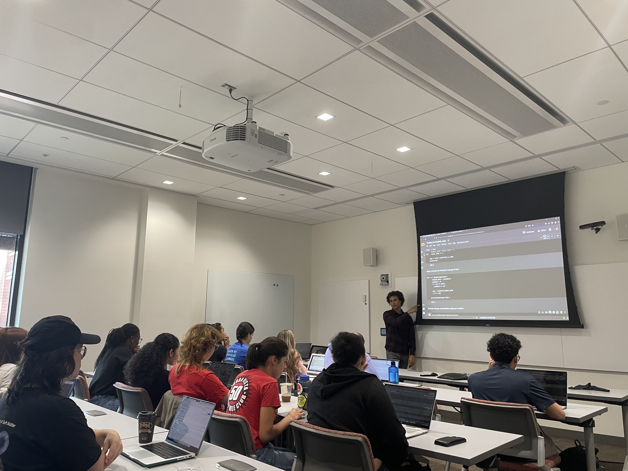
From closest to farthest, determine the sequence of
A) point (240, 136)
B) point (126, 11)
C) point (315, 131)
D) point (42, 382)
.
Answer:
point (42, 382), point (126, 11), point (240, 136), point (315, 131)

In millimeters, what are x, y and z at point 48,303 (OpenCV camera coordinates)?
(-3193, 816, 5371)

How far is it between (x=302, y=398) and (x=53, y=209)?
167 inches

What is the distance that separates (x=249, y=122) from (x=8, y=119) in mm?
2415

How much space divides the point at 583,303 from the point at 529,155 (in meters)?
1.85

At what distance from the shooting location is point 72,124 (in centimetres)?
424

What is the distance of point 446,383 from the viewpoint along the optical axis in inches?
181

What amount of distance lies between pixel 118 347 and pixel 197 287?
127 inches

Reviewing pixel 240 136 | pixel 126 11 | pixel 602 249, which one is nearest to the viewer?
pixel 126 11

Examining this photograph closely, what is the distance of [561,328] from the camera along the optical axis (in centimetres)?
530

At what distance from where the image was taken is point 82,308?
5.62 metres

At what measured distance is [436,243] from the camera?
6527 mm

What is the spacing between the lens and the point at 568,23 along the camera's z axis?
2744mm

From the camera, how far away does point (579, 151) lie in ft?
15.7

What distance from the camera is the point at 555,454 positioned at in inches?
118

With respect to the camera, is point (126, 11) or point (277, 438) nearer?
point (126, 11)

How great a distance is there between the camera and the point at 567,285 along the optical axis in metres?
5.24

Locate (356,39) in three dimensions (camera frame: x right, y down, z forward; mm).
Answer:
(276, -1284, 2926)

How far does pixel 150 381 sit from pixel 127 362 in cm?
51

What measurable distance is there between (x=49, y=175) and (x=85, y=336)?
4576 mm

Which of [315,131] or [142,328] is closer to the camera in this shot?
[315,131]

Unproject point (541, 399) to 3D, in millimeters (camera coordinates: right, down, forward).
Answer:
(1489, 1072, 2916)

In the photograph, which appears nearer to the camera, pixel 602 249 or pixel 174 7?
pixel 174 7
